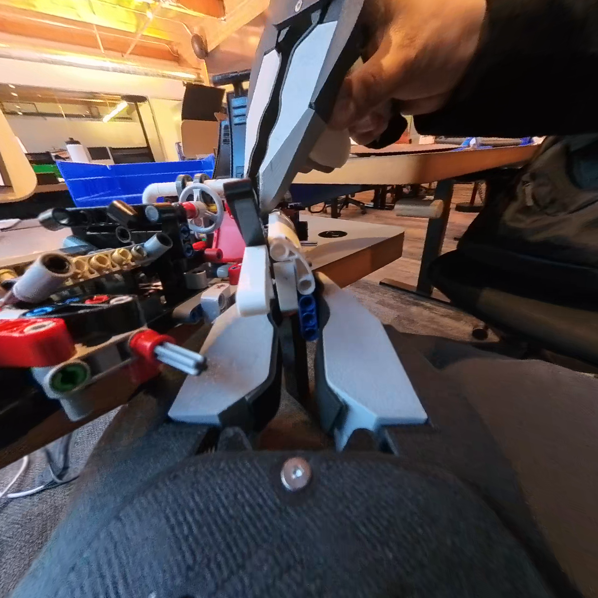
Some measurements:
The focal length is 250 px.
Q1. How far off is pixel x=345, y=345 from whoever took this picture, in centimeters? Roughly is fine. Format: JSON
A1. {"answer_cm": 9}

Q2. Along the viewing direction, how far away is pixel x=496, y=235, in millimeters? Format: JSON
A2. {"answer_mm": 590}

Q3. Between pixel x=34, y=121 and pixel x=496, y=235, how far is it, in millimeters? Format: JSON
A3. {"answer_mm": 6728}

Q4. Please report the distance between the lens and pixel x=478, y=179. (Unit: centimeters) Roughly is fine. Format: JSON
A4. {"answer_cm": 74}

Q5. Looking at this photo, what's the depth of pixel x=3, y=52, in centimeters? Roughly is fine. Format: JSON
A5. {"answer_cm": 417}

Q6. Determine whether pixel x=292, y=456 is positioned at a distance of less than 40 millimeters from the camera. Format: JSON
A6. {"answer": false}

